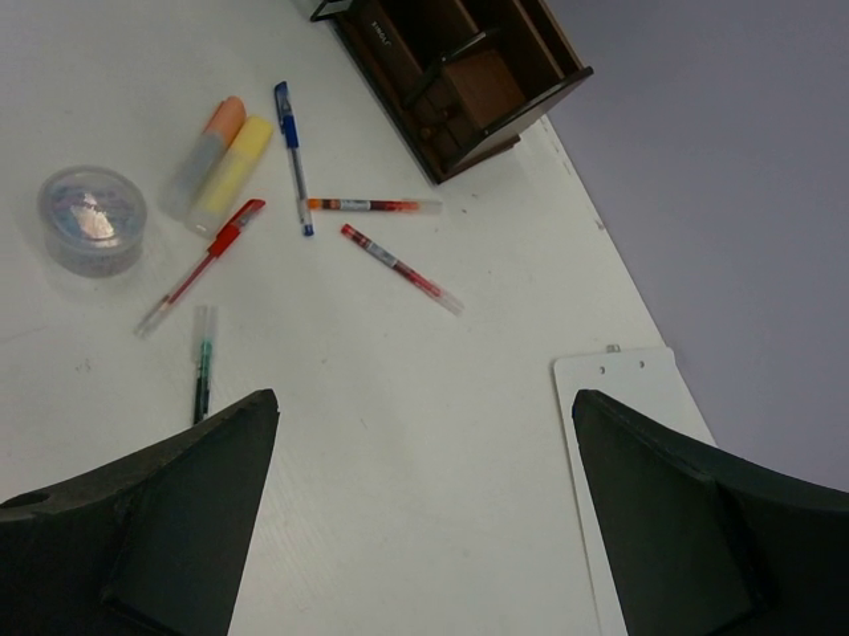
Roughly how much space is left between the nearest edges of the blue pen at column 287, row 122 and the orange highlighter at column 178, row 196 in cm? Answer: 3.6
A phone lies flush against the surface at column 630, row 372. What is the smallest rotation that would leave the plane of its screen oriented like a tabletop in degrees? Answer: 1
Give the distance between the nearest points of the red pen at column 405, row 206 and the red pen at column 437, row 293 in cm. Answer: 1.4
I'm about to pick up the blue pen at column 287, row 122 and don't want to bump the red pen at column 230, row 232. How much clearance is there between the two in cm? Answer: 3.2
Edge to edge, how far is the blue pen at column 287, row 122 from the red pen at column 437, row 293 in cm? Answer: 2.9
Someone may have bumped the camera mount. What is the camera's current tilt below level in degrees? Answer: 56
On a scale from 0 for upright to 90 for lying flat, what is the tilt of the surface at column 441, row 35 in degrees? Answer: 2
